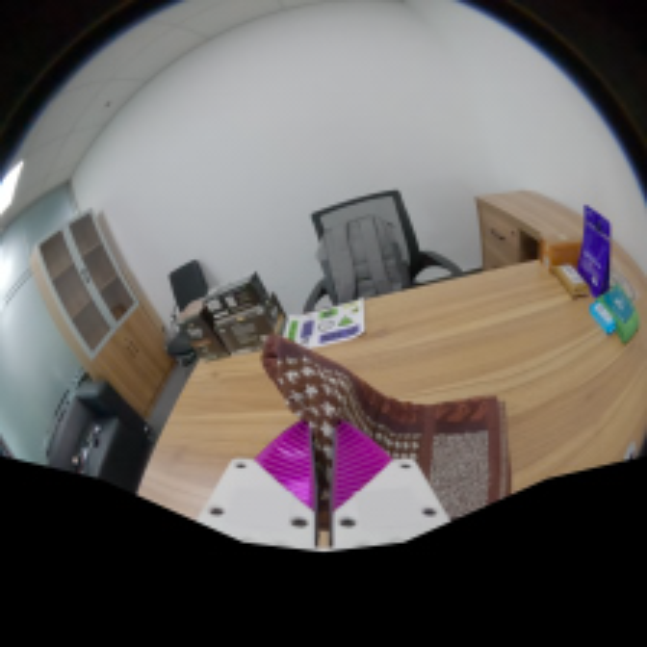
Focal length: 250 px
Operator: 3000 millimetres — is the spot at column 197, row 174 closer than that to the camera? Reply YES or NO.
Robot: YES
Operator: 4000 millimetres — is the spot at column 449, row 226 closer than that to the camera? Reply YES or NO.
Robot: YES
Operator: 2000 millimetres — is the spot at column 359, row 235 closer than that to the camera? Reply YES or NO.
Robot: YES
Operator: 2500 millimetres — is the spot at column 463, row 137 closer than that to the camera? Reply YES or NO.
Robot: YES
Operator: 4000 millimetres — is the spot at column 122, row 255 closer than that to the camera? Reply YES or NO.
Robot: YES
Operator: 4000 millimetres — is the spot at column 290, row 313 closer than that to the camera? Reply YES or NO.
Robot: YES
